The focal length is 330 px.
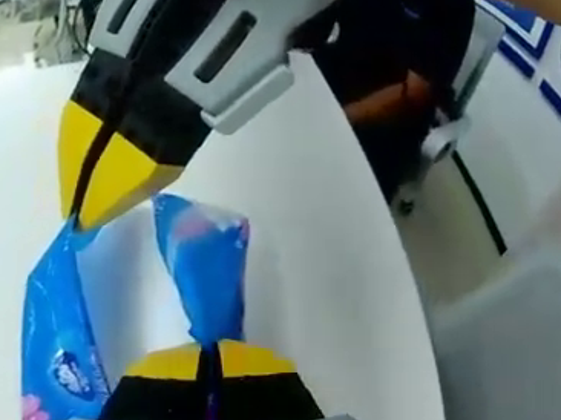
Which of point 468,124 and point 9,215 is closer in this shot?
point 9,215

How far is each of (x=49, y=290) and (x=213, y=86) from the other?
0.096 meters

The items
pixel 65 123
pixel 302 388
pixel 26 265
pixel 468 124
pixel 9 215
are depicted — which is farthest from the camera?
pixel 468 124

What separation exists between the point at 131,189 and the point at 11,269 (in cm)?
26.2

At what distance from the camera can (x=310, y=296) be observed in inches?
11.29

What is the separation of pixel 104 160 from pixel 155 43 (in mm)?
45

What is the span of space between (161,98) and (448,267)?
4.686 ft

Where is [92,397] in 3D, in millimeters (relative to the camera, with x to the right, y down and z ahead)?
(-61, 67, 84)

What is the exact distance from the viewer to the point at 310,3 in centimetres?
8.4

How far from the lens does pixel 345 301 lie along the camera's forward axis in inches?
11.43

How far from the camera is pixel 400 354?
0.267 m

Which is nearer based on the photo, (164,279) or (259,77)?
(259,77)

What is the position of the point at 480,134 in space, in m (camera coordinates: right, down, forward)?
(1.075, -0.371, 1.436)

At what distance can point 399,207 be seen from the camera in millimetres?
1382

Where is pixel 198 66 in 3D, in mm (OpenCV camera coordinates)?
(-24, -44, 91)

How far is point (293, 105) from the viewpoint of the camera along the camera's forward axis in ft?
1.478

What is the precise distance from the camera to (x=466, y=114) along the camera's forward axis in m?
0.907

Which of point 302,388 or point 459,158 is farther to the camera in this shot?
point 459,158

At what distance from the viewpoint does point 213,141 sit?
14.96 inches

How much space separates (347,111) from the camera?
804 millimetres

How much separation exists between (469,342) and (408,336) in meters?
0.065

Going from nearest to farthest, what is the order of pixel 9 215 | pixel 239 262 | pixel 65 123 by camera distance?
pixel 65 123 < pixel 239 262 < pixel 9 215

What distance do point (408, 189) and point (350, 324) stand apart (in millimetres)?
1315
